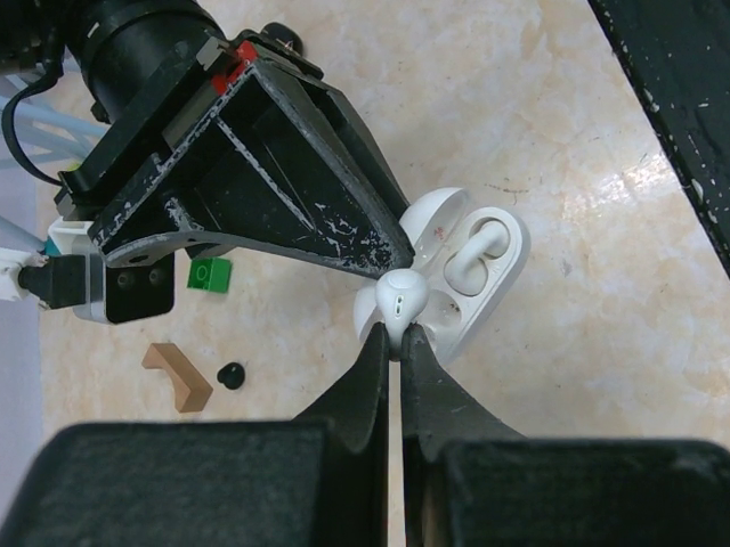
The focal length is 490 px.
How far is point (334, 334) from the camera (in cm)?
39.3
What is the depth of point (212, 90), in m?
0.164
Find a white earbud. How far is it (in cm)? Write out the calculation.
Pixel: (467, 274)
Edge pixels: (457, 289), (498, 221)
Apparent span = sqrt((498 - 457)^2 + (289 - 221)^2) = 79 px
Real span: about 2.7 cm
Depth = focal length * real span / apparent span = 490 * 2.7 / 79 = 16.7 cm
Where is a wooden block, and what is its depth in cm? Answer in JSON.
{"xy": [164, 358], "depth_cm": 45.5}
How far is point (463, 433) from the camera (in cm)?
7.4
